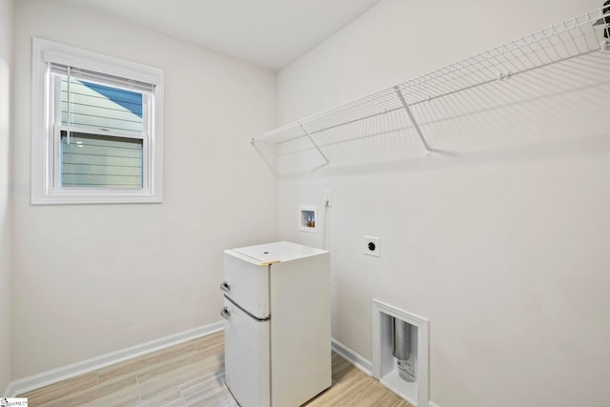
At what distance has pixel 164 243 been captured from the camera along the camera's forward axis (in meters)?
2.12

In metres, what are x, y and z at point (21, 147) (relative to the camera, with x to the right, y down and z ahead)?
(-1.76, -0.35, 1.60)

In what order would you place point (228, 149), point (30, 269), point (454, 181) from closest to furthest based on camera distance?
point (454, 181)
point (30, 269)
point (228, 149)

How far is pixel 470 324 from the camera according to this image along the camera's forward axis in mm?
1303

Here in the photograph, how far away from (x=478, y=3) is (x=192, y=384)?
2.71 m

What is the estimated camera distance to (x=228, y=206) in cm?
243

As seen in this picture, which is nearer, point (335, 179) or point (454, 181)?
point (454, 181)

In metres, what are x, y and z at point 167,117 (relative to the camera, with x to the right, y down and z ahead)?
(-1.13, -0.70, 2.11)

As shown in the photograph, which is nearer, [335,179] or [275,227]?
[335,179]

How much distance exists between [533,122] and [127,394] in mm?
2635

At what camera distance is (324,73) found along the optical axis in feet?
7.01

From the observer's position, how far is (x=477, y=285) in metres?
1.28

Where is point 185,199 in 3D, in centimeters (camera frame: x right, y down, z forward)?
(-102, -3, 221)

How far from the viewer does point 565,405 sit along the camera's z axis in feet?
3.42

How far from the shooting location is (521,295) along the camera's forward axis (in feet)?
3.75

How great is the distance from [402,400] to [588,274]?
1176 millimetres

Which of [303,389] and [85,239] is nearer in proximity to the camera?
[303,389]

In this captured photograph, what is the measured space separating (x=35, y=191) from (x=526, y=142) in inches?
107

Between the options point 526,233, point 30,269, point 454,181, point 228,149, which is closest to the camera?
point 526,233

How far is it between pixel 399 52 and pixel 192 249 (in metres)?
2.15

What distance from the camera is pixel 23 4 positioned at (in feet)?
5.26

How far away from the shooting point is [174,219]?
85.1 inches

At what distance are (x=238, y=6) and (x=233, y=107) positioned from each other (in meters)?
0.84
